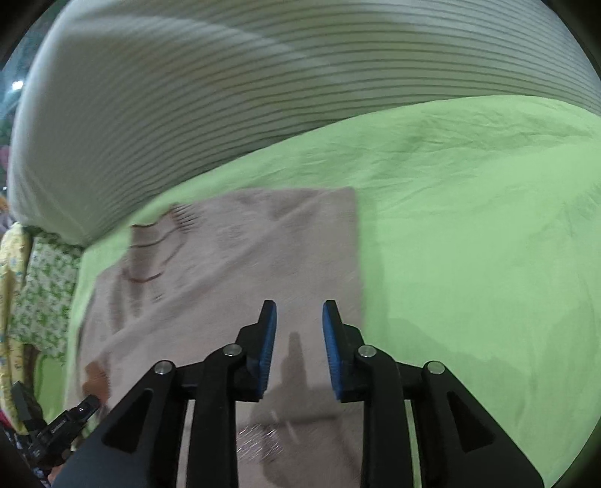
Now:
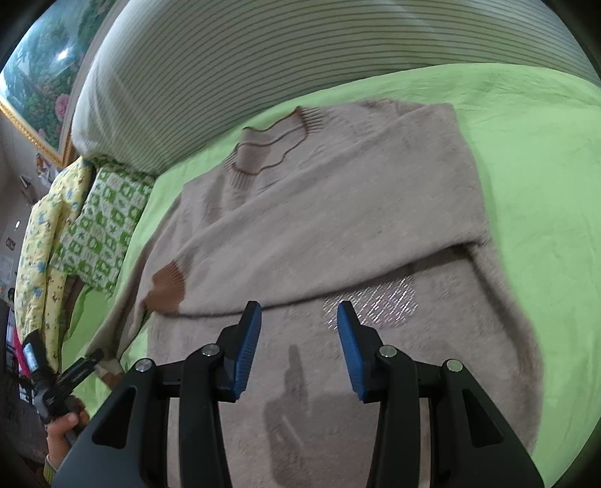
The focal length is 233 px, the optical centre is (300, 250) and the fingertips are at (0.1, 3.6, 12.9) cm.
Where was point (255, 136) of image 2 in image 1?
[143, 234]
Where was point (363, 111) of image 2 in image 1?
[237, 208]
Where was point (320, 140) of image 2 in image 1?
[193, 250]
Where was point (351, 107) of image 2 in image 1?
[223, 204]
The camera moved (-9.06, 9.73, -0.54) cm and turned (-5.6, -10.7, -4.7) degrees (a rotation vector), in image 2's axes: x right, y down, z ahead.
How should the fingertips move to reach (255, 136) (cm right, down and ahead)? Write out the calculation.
Match in image 1: (143, 234)
Lens distortion: too large to triangulate
Depth ~ 28.9 cm
Right of the camera ~ -6.1 cm
Down from the camera ~ -15.8 cm
Offset = (right, down, depth) - fingertips = (-6.1, -15.8, 28.9) - (0.1, 3.6, 12.9) = (-6.2, -19.4, 16.0) cm
Between the fingers? no
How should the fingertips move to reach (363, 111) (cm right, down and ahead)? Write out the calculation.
Match in image 1: (237, 208)
Lens distortion: too large to triangulate
Depth ~ 22.0 cm
Right of the camera ~ 7.1 cm
Down from the camera ~ -15.6 cm
Offset = (right, down, depth) - fingertips = (7.1, -15.6, 22.0) - (0.1, 3.6, 12.9) = (7.0, -19.2, 9.1) cm
Between the fingers? no
